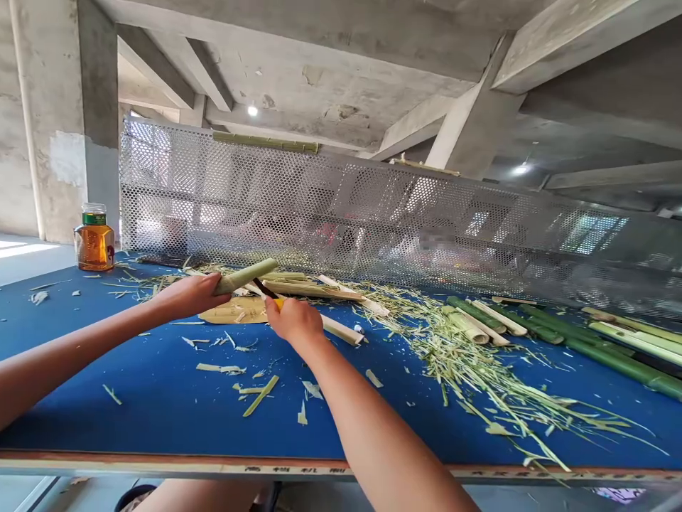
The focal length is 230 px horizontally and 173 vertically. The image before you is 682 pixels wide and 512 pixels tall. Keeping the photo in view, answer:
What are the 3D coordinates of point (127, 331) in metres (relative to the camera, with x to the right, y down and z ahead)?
(-0.240, 0.115, 0.217)

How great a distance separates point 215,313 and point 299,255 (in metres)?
0.54

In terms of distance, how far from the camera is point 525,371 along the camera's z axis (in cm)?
49.3

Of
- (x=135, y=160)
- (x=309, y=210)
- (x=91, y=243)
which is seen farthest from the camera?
(x=309, y=210)

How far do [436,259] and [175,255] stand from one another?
4.632ft

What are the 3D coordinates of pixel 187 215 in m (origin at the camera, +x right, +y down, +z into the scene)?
(-0.478, -0.169, 0.633)

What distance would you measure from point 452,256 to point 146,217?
168.2 cm

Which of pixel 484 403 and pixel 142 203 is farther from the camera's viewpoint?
pixel 142 203

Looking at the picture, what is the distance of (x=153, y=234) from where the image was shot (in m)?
0.62

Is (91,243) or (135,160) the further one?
(135,160)

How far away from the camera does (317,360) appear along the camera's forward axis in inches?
11.23

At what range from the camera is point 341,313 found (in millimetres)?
541

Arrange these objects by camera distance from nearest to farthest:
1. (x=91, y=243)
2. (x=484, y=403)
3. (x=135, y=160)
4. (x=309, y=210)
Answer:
(x=484, y=403) < (x=91, y=243) < (x=135, y=160) < (x=309, y=210)

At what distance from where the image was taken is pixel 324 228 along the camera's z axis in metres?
1.02

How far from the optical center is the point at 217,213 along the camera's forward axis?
0.66 metres

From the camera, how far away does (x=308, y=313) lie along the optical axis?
1.147 feet

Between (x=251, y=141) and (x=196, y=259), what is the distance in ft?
1.63

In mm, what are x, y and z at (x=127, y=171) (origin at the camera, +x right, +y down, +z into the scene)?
(-611, -323, 548)

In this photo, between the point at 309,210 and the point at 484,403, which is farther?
the point at 309,210

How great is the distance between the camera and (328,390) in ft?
0.84

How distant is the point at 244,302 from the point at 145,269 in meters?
0.33

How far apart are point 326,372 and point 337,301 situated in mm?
335

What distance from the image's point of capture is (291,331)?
317 mm
